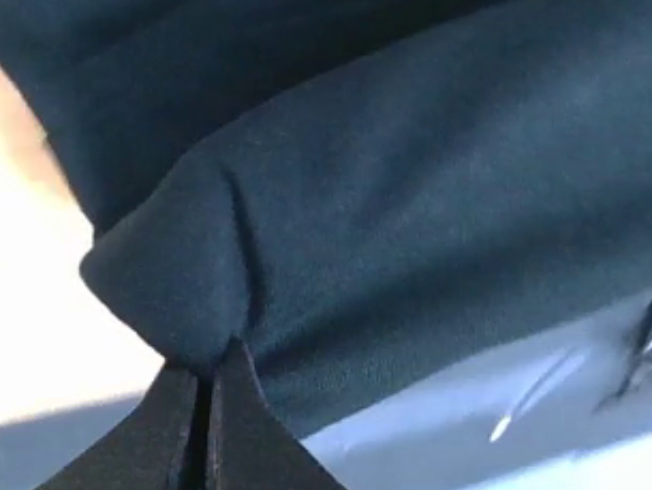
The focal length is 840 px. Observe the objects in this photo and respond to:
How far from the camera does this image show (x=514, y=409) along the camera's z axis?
17.77 inches

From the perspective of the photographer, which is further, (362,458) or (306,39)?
(362,458)

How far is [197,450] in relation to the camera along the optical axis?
3.94 inches

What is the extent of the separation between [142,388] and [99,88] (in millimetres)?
138

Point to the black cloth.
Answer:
(178, 268)

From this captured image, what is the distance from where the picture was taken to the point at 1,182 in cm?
24.1

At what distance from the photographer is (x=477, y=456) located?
46.2 cm

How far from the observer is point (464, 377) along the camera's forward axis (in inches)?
16.25

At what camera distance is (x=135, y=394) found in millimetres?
316

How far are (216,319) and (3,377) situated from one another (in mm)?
173

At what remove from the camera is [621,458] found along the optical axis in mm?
547

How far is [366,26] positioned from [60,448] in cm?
19.4

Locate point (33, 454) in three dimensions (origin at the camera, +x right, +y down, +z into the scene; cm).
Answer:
(-11.1, 8.0, 30.8)

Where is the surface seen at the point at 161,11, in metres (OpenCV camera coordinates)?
(-0.044, -0.063, 0.222)

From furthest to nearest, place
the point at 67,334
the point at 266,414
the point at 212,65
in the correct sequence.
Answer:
1. the point at 67,334
2. the point at 212,65
3. the point at 266,414

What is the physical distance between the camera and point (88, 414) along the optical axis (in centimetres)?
31.0

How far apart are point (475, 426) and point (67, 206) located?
26.7 centimetres

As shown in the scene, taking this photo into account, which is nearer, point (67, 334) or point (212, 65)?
point (212, 65)
